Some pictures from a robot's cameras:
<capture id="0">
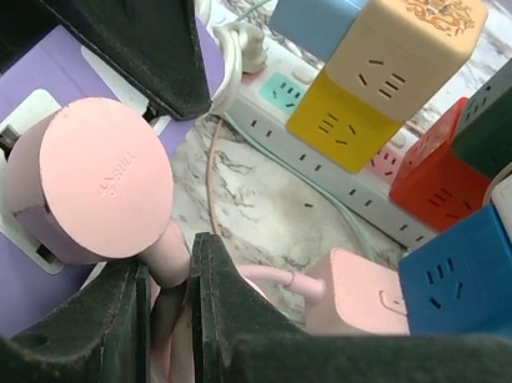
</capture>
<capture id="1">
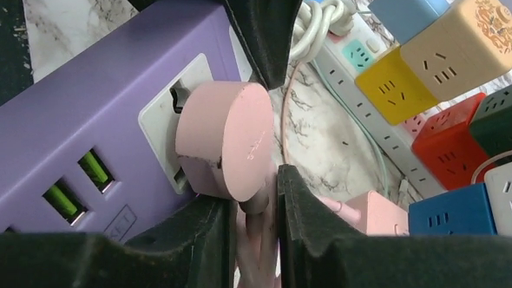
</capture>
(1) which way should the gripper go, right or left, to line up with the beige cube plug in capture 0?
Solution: right
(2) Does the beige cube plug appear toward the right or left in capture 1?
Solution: right
